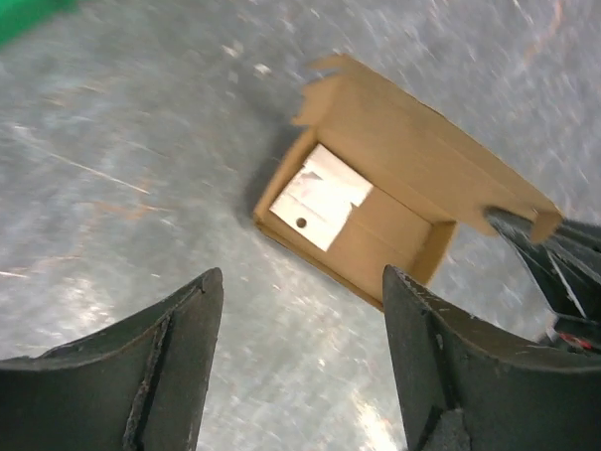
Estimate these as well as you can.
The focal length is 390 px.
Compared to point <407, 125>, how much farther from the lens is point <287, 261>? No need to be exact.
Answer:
10 cm
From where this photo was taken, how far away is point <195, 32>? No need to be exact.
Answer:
27 cm
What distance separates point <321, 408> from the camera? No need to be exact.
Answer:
32 cm
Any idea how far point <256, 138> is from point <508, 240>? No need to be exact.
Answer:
18 cm
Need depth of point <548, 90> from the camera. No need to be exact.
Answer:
39 cm
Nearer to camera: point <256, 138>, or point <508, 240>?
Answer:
Point <508, 240>
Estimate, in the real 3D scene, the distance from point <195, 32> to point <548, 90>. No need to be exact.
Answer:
35 cm
